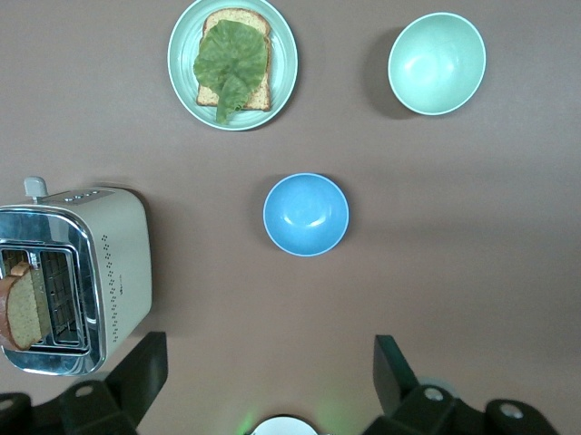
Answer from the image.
Should a centred tool travel towards or away from the left side of the frame to grab the green bowl at x=437, y=65?
[1] towards [2] away from
2
Scanning this image left to right, as in English, would you reach the mint-green plate at x=186, y=35 before or after the centre?
[1] after [2] before
2
With the camera held level facing north, which way from centre lies the mint-green plate at x=186, y=35, west or east?
[1] east [2] west
2
If the green bowl at x=437, y=65 gets towed away from the middle of the image, which side goes first, left or right?
[1] left [2] right
2
